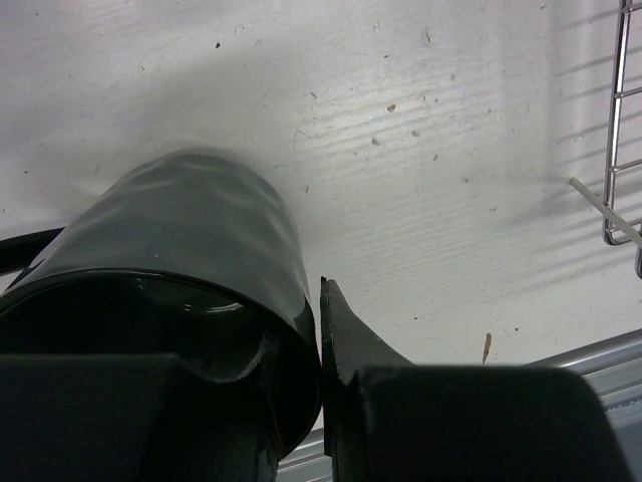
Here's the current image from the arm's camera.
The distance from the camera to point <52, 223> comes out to 0.167 m.
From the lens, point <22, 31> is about 0.134 m away.
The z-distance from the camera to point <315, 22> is 0.146 m.
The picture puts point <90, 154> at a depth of 0.156 m.
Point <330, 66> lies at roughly 0.154 m from the camera.
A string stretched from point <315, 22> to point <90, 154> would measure 0.103 m.
